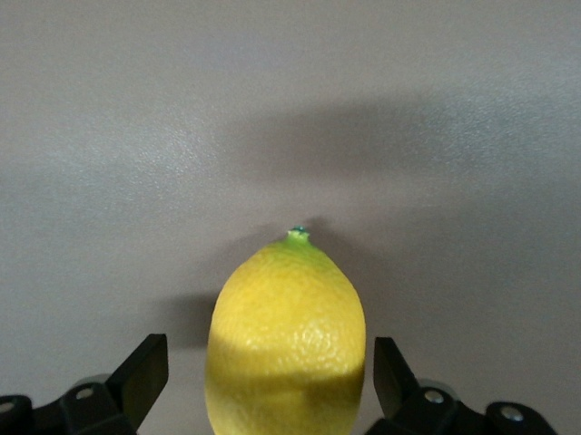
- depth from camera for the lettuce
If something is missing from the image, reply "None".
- None
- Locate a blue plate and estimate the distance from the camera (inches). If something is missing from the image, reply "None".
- None
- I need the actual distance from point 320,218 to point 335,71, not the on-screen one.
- approximately 2.5 inches
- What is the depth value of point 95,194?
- approximately 6.2 inches
